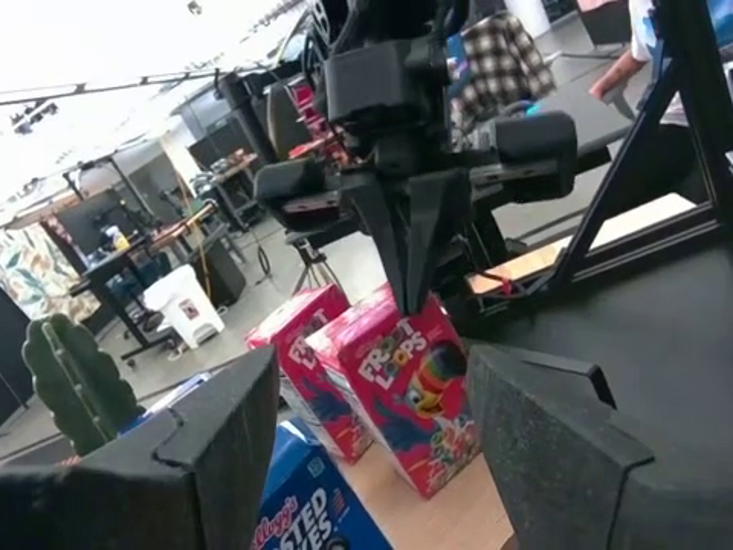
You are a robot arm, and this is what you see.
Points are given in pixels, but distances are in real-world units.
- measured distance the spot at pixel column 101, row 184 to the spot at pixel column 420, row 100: 4.9 metres
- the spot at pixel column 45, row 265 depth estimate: 4.5 metres
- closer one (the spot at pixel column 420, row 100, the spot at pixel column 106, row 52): the spot at pixel column 420, row 100
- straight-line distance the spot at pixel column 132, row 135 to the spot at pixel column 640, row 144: 4.8 metres
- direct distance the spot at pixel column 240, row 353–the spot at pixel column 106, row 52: 2.8 metres
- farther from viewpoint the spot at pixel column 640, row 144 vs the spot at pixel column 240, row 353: the spot at pixel column 240, row 353
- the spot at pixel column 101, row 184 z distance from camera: 4.4 metres
